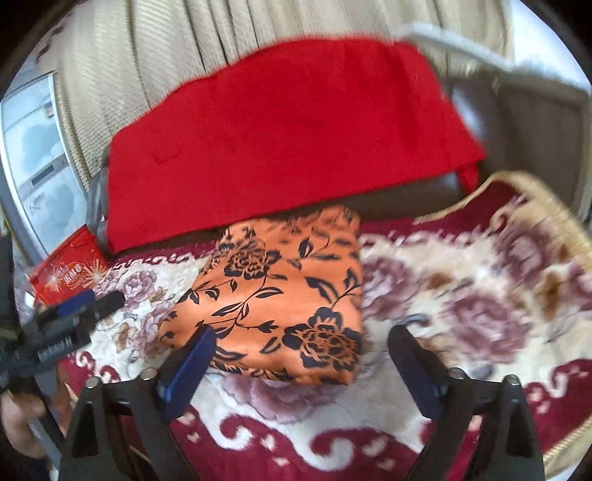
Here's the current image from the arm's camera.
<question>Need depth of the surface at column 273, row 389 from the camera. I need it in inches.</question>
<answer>Depth: 8.7 in.</answer>
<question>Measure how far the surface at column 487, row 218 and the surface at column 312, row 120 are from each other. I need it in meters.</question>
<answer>Somewhere around 0.481 m.</answer>
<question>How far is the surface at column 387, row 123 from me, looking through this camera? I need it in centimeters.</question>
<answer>Roughly 45.5 cm.</answer>
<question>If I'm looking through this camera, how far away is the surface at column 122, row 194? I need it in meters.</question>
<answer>Maybe 0.667 m.</answer>
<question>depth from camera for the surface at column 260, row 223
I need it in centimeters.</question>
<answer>Looks like 41.0 cm.</answer>
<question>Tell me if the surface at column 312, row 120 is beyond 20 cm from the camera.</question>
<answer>Yes</answer>
